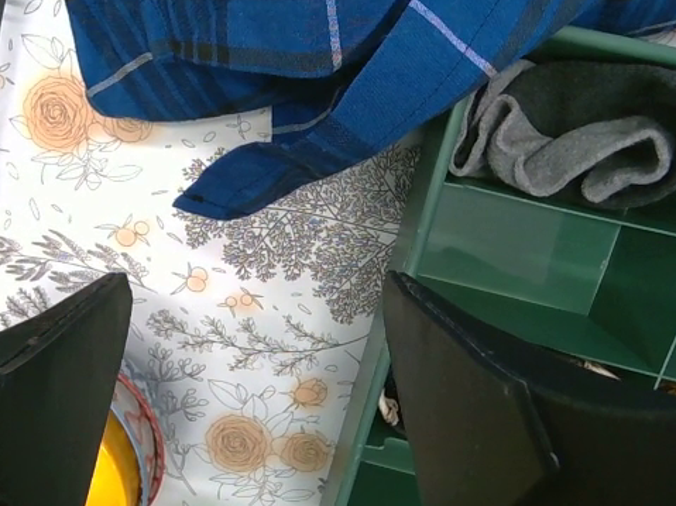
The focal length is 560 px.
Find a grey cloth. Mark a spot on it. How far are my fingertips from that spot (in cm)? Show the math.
Where the fingertips would meet: pixel (255, 284), depth ≈ 14.9 cm
Grey cloth: pixel (570, 130), depth ≈ 23.4 cm
Forward = object depth - fingertip depth = 23.4 - 14.9 = 8.5 cm
Right of the fingertips ≈ 13.4 cm
Down from the fingertips ≈ -5.4 cm
Total distance = sqrt(forward^2 + right^2 + down^2) = sqrt(8.5^2 + 13.4^2 + (-5.4)^2) = 16.8 cm
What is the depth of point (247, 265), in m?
0.310
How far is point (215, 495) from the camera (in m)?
0.343
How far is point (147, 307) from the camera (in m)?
0.322
